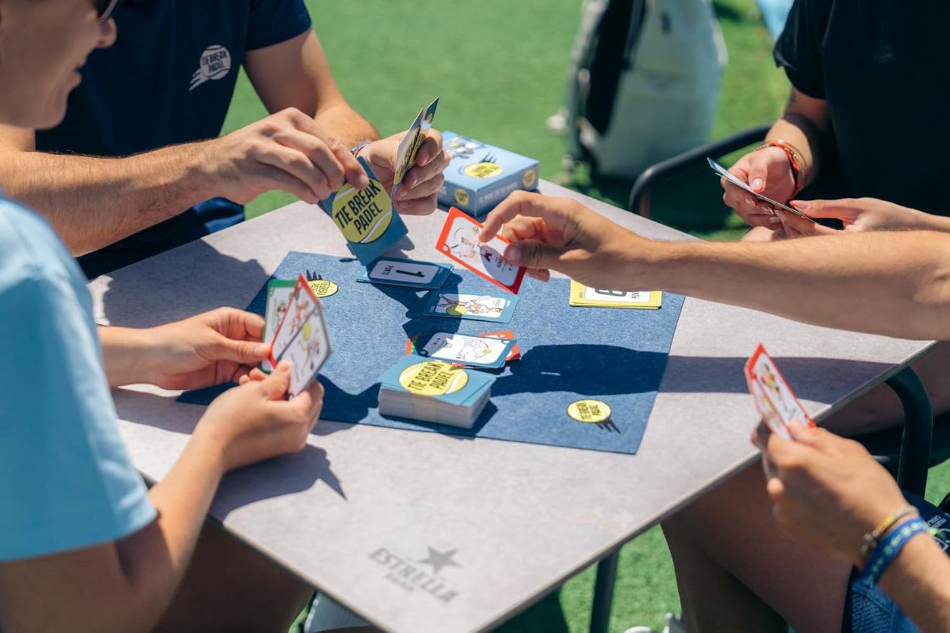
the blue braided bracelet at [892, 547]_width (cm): 1.4
